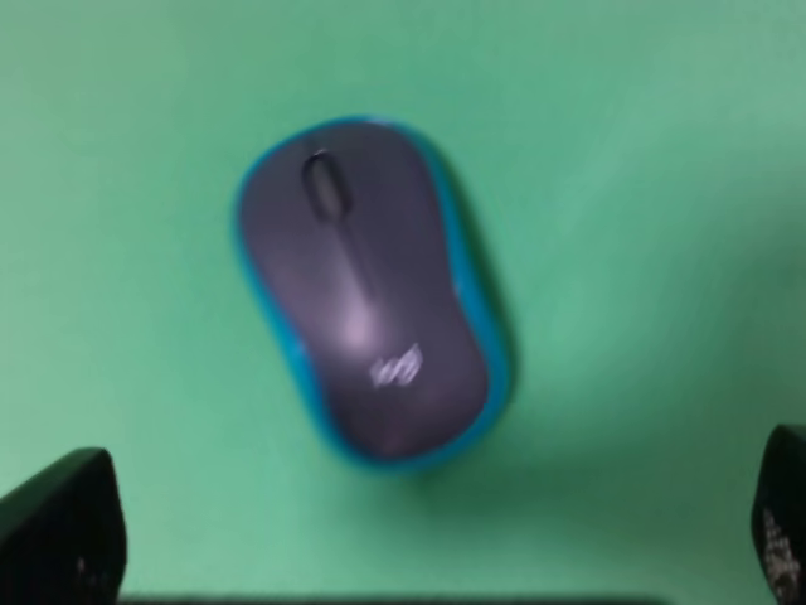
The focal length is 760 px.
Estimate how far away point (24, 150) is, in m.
0.18
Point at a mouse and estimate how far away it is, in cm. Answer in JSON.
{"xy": [359, 267], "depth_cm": 16.7}
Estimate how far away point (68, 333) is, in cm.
18.2
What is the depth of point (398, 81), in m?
0.19
